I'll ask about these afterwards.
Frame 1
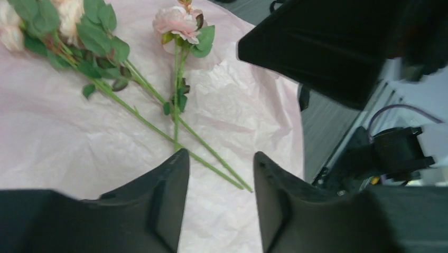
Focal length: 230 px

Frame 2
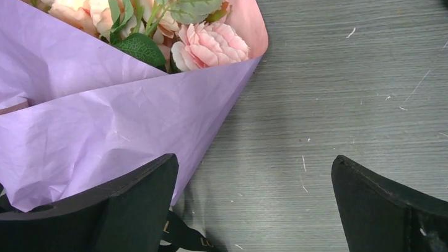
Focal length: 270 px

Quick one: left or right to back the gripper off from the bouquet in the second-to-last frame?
Right.

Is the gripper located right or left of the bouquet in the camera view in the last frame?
Right.

